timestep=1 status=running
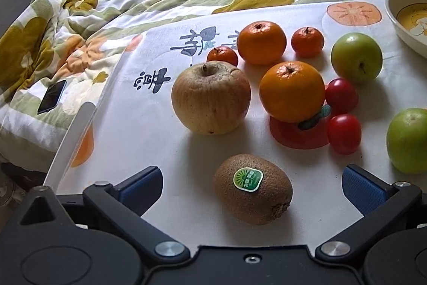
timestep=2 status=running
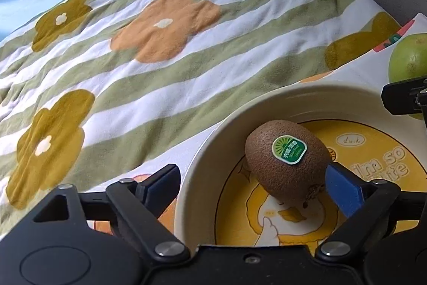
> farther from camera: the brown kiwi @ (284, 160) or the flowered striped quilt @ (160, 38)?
The flowered striped quilt is the farther one.
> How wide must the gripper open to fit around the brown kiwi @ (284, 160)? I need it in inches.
2.3 in or so.
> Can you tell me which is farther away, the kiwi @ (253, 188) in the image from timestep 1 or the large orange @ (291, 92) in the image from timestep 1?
Farther: the large orange
